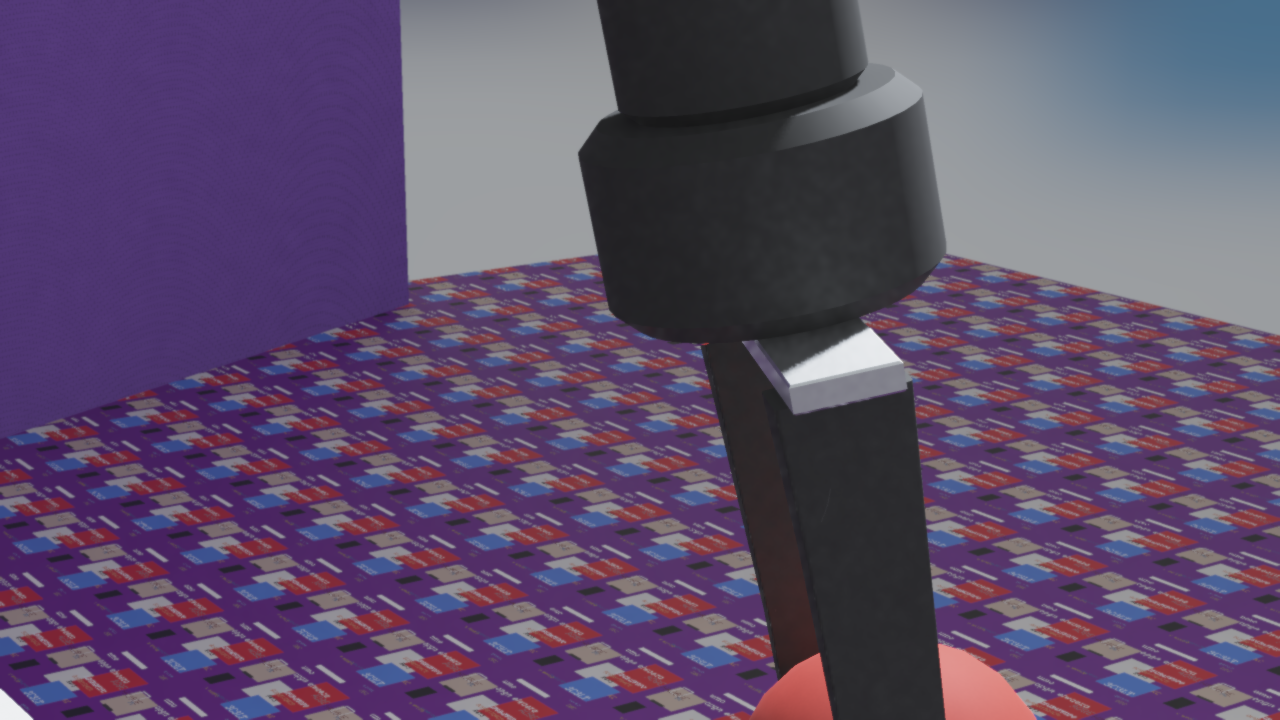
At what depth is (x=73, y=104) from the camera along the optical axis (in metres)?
4.729

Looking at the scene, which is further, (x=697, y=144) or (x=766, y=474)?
(x=766, y=474)

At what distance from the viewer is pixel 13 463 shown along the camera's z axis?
14.752 feet

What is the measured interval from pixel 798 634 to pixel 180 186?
4.641 metres

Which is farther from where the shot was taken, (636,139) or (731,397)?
(731,397)

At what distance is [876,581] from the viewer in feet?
1.448

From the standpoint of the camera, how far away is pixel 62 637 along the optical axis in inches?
141.05

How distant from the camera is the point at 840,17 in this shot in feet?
1.475

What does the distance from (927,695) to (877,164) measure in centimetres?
10.5

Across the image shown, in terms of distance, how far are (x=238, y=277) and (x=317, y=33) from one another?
0.617 metres

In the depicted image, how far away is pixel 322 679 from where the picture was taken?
3411mm

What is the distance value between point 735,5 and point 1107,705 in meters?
2.991

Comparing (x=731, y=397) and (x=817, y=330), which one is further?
(x=731, y=397)

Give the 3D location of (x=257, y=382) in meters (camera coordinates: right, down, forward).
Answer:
(-0.850, 0.050, 5.092)

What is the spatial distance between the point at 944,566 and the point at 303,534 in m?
1.128

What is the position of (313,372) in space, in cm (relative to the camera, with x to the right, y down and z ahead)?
(-73.7, 2.8, 517.6)

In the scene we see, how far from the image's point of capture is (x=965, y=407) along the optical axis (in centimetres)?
486.4

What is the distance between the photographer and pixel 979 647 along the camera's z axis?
352.4 cm

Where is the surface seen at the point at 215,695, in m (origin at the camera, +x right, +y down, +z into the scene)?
(-0.621, 0.491, 3.353)

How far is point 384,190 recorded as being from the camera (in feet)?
18.681

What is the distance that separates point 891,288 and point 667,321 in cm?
4.5
